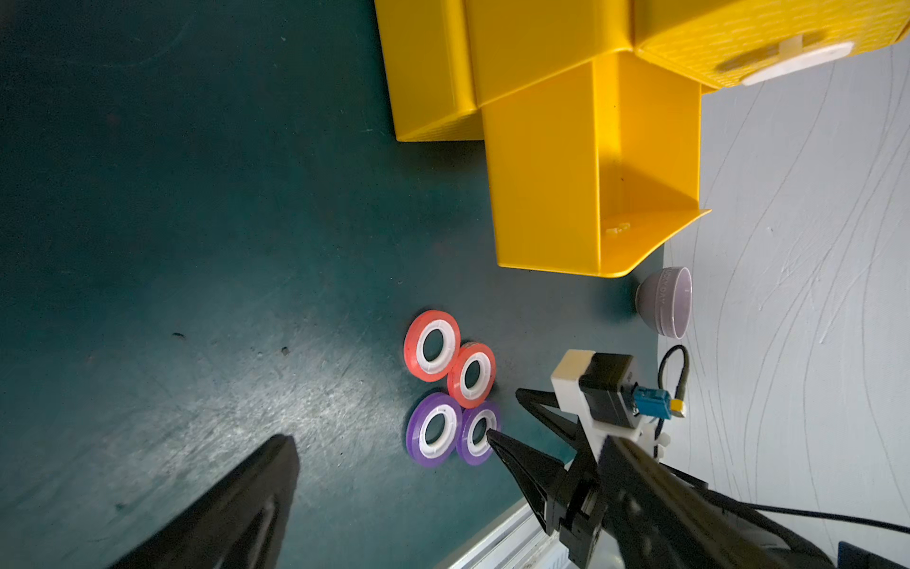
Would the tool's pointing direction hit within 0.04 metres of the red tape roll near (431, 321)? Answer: nope
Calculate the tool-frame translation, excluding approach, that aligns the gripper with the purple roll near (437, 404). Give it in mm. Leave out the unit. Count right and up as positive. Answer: [-10, -109]
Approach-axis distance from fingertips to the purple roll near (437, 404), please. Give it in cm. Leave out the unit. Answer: 11.9
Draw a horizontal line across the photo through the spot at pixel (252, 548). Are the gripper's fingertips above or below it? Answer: above
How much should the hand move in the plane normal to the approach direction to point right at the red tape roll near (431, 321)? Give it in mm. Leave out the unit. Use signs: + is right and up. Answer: [-14, -49]
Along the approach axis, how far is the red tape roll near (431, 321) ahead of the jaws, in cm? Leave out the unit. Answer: 13.8
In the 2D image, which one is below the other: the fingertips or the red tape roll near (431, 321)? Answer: the fingertips
